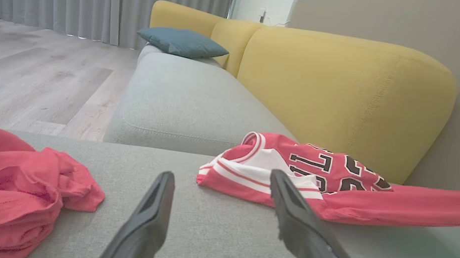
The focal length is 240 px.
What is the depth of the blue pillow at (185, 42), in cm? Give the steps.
True span ≈ 65.3 cm
Edges: (137, 31), (228, 53)
Span in pixels = sqrt((228 - 137)^2 + (53 - 31)^2) = 94 px
Depth = focal length * true span / span in pixels = 240 * 65.3 / 94 = 166.7 cm
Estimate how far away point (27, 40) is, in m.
2.316
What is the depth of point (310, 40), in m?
0.921
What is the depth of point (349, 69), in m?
0.677
